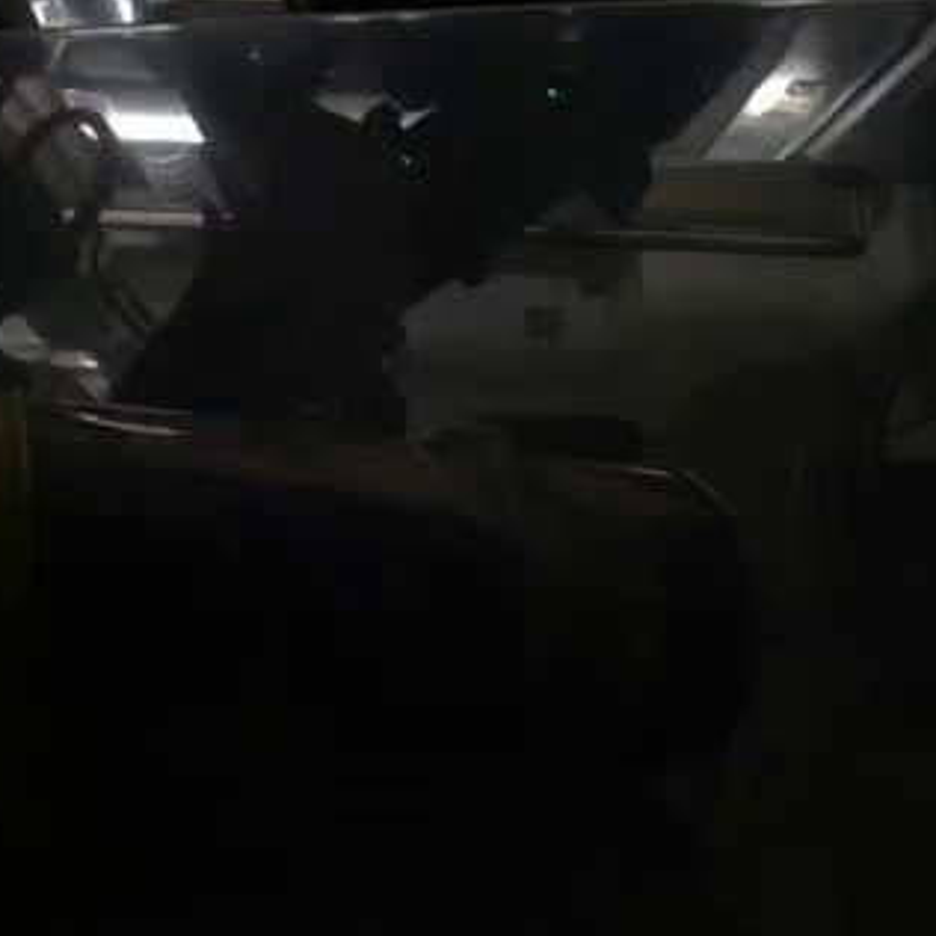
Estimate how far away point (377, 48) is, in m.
0.373
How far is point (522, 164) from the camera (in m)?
0.354
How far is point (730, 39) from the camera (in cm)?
35.3
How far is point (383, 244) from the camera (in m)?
0.344
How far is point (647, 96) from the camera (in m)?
0.371
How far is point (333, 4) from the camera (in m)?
0.380
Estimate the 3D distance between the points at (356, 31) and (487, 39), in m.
0.051
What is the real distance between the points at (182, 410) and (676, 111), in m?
0.227
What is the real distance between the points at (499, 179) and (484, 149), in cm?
1.2
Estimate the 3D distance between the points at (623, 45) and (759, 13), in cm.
5.0
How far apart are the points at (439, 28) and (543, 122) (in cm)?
5.3
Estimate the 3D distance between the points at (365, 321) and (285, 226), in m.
0.089
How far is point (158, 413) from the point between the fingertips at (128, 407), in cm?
1.1
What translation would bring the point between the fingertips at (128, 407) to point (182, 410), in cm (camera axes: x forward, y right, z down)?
0.1, 1.9, 0.1
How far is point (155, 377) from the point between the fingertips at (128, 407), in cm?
2.0
